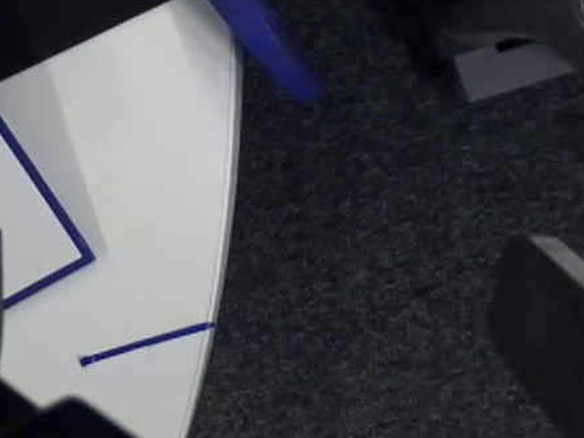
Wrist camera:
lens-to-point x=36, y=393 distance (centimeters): 37.9
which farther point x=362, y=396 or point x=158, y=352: point x=362, y=396
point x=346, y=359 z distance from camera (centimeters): 113.6
